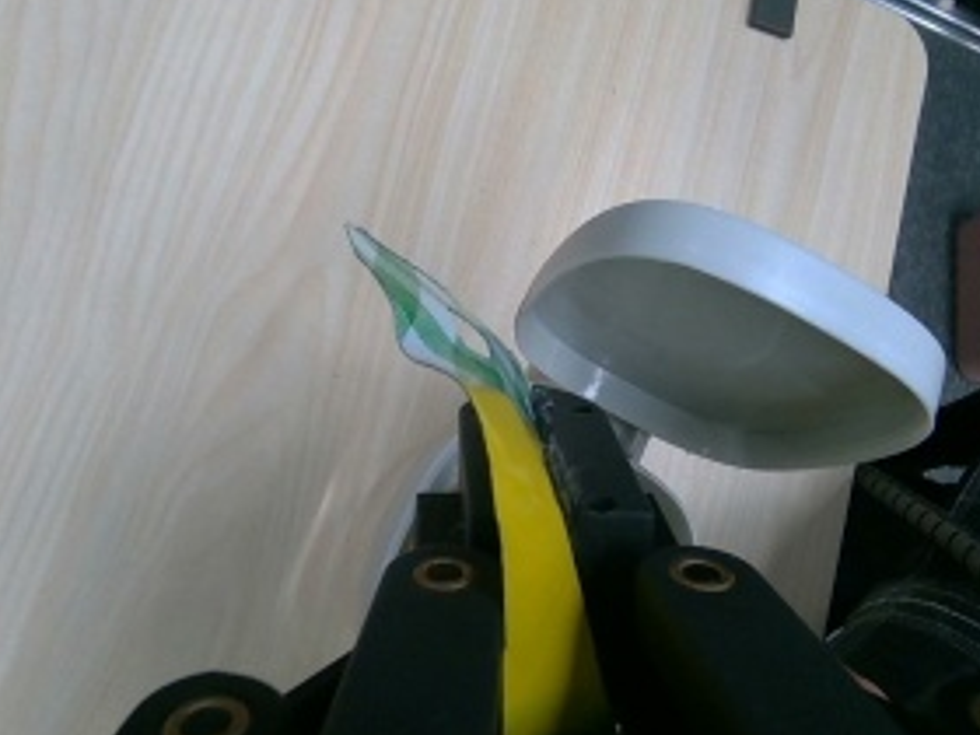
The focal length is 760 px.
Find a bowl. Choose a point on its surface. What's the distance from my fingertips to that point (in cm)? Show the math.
Where the fingertips would meet: pixel (523, 452), depth ≈ 11.4 cm
Bowl: pixel (733, 334), depth ≈ 15.0 cm
Ahead = object depth - fingertip depth = 15.0 - 11.4 = 3.6 cm
Right of the fingertips ≈ 4.5 cm
Down from the fingertips ≈ -2.1 cm
Straight-line distance = √(ahead² + right² + down²) = √(3.6² + 4.5² + (-2.1)²) = 6.1 cm
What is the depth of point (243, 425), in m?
0.275
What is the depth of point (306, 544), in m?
0.274
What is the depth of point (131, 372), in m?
0.270
